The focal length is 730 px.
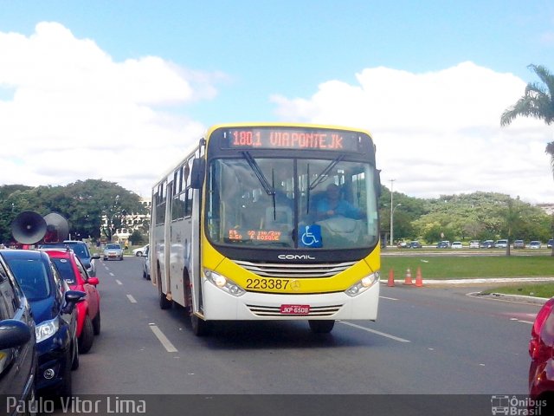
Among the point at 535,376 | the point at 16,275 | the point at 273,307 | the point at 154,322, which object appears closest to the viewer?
the point at 535,376

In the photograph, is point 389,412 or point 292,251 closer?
point 389,412

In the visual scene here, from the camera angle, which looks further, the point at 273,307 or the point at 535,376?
the point at 273,307

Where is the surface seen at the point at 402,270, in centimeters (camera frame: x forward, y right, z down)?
(4112, 705, 354)

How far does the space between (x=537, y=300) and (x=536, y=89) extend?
26.8 m

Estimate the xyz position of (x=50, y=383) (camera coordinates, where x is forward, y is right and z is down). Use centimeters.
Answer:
(727, -225, 175)

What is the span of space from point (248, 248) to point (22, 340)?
7030 millimetres

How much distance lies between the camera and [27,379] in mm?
4785

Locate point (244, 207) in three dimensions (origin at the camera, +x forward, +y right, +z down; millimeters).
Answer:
(11414, -508, -7)

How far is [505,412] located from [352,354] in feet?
13.1

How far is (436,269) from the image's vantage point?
4116 centimetres

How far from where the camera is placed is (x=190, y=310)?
13.2m

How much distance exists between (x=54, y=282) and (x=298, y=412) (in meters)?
3.46

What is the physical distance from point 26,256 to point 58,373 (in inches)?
101

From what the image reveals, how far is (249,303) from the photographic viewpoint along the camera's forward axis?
1109cm

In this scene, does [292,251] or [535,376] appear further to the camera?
[292,251]

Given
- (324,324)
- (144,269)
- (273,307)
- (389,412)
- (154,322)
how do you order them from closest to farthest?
(389,412), (273,307), (324,324), (154,322), (144,269)

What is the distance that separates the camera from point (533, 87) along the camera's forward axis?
45.2 m

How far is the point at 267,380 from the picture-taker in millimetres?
9039

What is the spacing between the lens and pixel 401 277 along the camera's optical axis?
35.8 meters

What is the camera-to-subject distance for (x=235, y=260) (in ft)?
36.7

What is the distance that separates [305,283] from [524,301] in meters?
13.4

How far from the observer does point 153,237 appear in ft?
70.0
